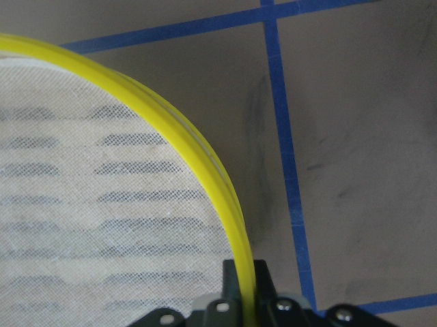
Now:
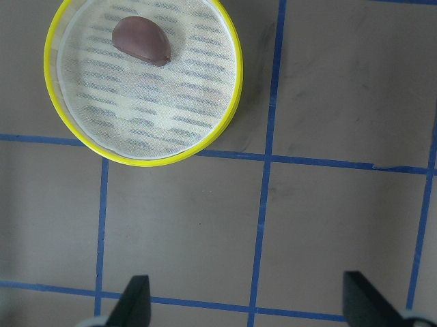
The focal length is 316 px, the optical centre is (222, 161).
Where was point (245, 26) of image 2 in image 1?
[212, 94]
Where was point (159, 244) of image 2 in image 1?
out of view
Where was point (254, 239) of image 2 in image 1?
out of view
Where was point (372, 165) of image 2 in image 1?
out of view
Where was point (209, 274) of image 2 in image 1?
out of view
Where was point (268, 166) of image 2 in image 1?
out of view
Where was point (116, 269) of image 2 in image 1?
out of view
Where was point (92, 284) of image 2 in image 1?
out of view
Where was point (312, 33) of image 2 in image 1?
[340, 78]
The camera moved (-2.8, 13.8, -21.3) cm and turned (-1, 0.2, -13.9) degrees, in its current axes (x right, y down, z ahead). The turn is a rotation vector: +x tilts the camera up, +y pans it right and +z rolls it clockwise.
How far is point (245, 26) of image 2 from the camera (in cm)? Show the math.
Same point in image 1: (212, 94)
Lens distortion: small
Without the rotation = (212, 94) rotated by (1, -0.2, 13.9) degrees = (228, 88)
Shift in y = 88 − 26 = 62 px
Pixels from centre = 88 − 161 = -73 px
Depth = (focal length × move down − pixels from centre × move ahead) / shift = (316 × 13.8 − (-73) × (-21.3)) / 62 = (4360.8 − 1554.9) / 62 = 2805.9 / 62 = 45.3 cm
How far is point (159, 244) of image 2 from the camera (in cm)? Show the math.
Same point in image 1: out of view, so can't triangulate
Depth ≈ 48.6 cm
